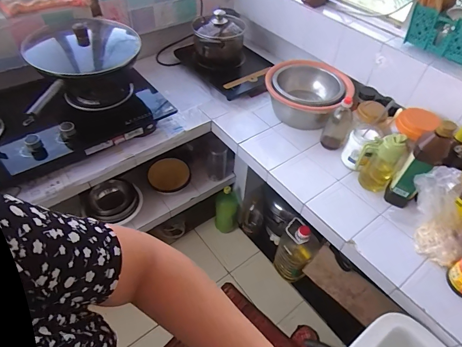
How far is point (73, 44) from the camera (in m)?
0.92
